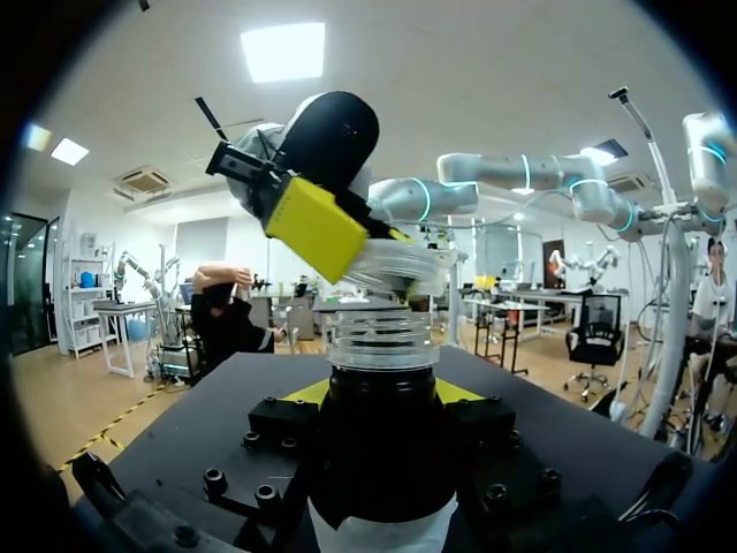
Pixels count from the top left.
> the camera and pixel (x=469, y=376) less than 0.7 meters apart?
Yes
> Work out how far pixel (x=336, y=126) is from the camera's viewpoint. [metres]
Roughly 0.16 meters
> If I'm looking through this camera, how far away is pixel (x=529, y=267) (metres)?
Roughly 4.00 meters
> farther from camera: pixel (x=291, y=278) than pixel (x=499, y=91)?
Yes
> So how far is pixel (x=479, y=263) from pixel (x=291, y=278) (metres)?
Roughly 3.34 meters
